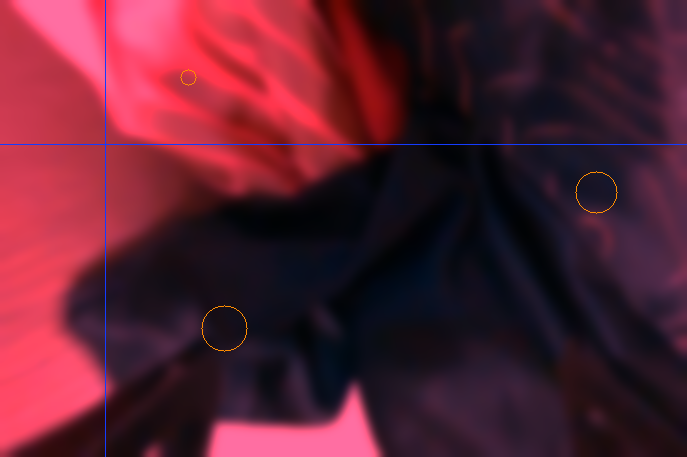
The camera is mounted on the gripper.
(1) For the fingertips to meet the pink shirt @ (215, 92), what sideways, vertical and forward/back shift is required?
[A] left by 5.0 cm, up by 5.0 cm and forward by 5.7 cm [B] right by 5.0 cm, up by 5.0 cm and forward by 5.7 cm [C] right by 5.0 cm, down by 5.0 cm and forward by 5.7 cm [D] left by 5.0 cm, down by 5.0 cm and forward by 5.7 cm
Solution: A
